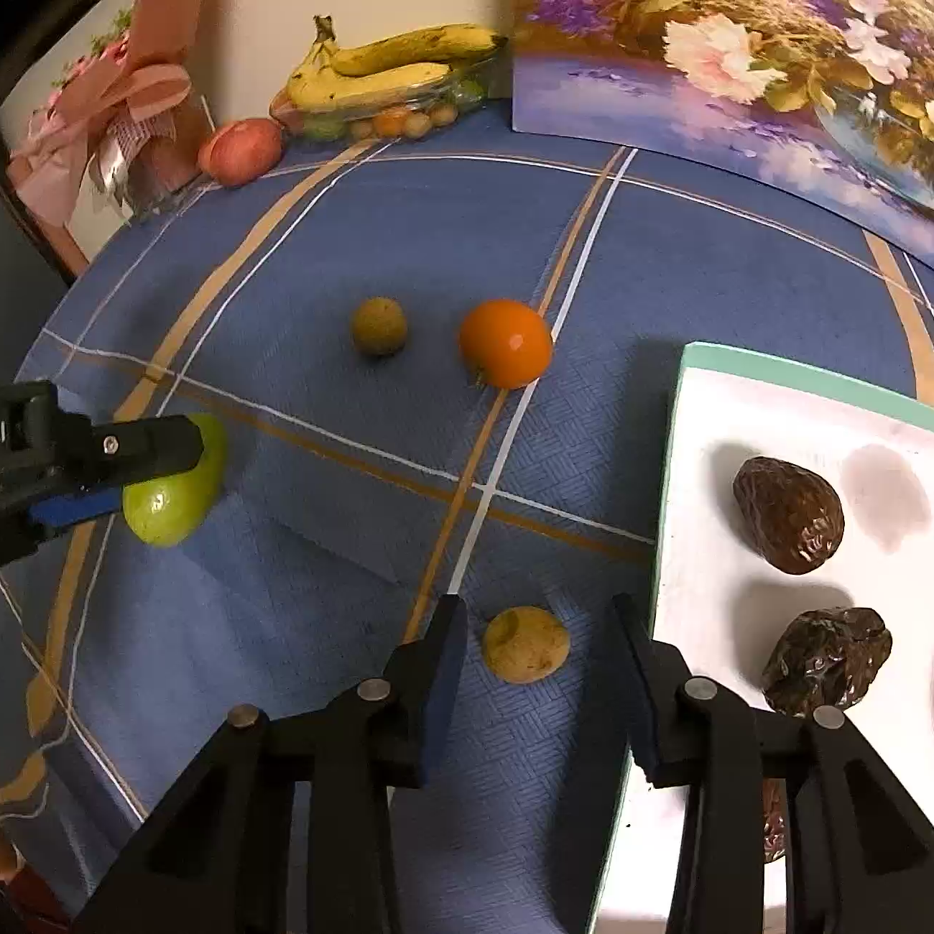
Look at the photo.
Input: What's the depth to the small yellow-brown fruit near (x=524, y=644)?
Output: Roughly 12.2 cm.
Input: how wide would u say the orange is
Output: It measures about 3.2 cm.
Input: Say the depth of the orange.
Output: About 14.9 cm from the camera.
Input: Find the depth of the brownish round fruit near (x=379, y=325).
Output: 16.9 cm from the camera.
